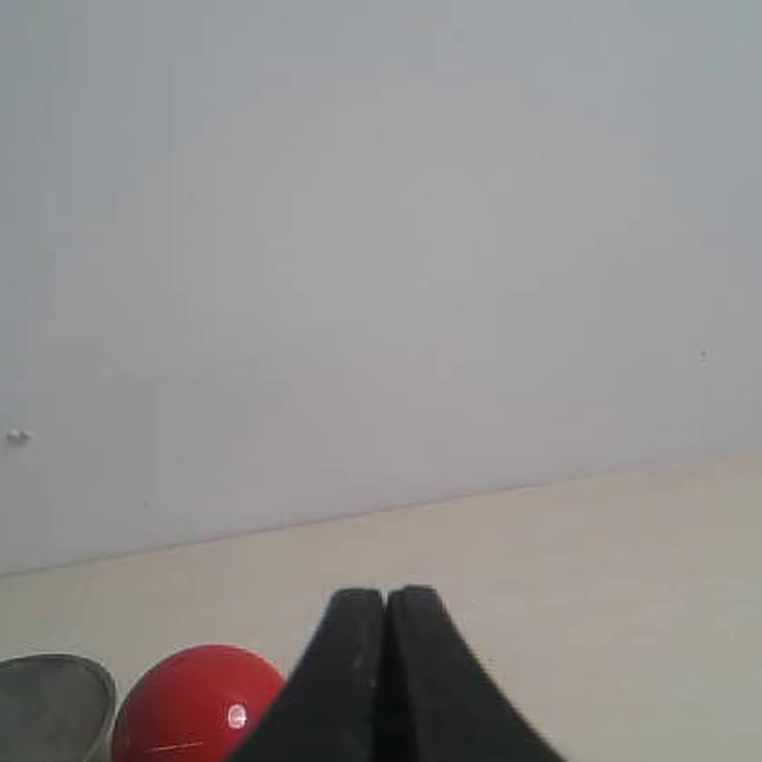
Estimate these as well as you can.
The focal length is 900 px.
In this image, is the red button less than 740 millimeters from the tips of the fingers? Yep.
